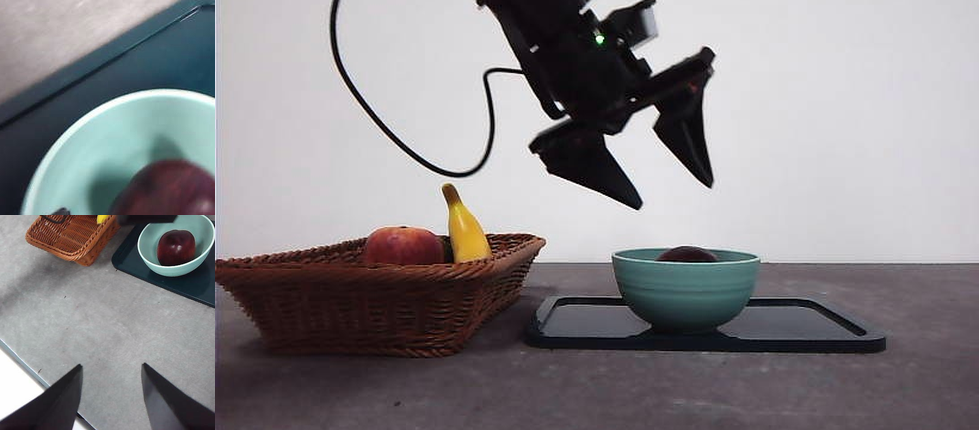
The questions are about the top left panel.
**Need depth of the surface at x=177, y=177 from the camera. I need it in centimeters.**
18.2 cm

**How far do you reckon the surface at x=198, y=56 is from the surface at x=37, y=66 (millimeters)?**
100 mm

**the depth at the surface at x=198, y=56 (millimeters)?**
267 mm

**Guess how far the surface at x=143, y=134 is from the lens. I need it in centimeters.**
21.4 cm

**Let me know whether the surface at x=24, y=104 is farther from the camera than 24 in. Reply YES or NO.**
NO

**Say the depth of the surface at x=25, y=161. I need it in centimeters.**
23.5 cm

